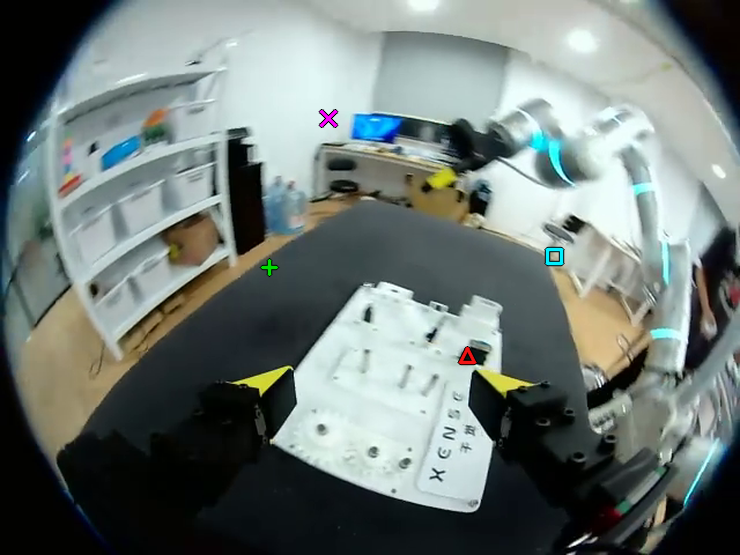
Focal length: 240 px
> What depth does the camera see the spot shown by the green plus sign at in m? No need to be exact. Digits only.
0.5
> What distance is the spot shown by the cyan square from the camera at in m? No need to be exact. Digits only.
2.6
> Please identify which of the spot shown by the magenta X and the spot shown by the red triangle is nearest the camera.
spot shown by the red triangle
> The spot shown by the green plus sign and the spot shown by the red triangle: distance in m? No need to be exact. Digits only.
0.4
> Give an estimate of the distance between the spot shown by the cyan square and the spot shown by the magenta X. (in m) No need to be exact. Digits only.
3.3
